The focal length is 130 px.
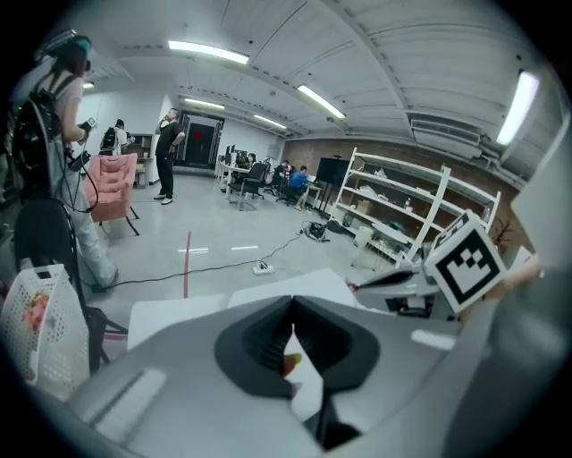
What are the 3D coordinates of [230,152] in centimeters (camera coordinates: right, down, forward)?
(-185.2, -234.2, 362.6)

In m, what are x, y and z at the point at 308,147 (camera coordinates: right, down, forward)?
(0.717, -3.211, 4.818)

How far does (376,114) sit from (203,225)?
398.8cm

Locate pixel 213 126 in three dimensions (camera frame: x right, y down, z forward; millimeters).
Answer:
(-3194, -4225, 4340)

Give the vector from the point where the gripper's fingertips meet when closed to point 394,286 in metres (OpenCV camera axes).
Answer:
(0.124, 0.021, 0.029)

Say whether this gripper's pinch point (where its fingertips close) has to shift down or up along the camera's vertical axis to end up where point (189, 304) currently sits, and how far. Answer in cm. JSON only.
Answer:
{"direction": "down", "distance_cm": 21.6}

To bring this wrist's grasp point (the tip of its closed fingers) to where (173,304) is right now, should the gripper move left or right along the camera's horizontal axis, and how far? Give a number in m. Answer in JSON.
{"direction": "left", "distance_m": 0.416}

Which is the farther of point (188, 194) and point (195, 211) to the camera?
point (188, 194)

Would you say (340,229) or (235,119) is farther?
(235,119)

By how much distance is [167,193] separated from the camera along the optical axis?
73.82 inches

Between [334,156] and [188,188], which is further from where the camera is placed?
[334,156]

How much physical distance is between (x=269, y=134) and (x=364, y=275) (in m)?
6.268

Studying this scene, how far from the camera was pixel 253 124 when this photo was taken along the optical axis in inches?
177.36

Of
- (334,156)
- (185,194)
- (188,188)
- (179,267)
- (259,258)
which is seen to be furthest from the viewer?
(334,156)

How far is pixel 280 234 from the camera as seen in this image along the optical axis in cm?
207.5

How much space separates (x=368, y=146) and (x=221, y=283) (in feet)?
14.008

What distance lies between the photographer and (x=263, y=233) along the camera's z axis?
6.472ft

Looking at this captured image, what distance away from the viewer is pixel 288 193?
3.977m

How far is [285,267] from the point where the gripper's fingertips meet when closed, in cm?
135.3

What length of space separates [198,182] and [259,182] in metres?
2.509

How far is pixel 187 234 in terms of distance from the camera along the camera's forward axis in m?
1.373

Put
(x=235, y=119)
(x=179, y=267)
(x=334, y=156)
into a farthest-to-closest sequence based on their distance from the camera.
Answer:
1. (x=235, y=119)
2. (x=334, y=156)
3. (x=179, y=267)

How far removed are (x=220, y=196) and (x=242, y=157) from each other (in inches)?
41.41

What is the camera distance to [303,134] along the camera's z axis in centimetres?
485.4

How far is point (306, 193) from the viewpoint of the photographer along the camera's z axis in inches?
156.93

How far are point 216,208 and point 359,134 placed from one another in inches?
163.99

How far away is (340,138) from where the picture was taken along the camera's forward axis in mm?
3579
